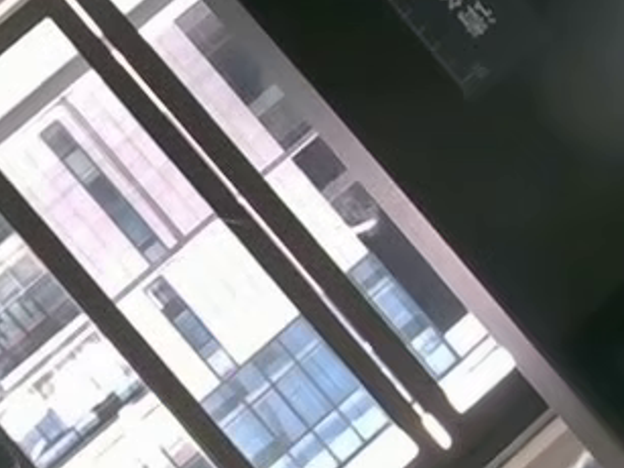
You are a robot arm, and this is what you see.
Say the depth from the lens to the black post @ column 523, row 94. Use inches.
16.8 in from the camera.
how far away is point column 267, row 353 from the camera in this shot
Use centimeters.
Roughly 314.2 cm.
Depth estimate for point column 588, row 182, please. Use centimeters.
43.1 cm from the camera.
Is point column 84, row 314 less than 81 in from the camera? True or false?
false
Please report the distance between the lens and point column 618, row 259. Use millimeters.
Around 432 mm.
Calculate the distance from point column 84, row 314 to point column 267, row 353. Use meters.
Estimated: 0.668 m.
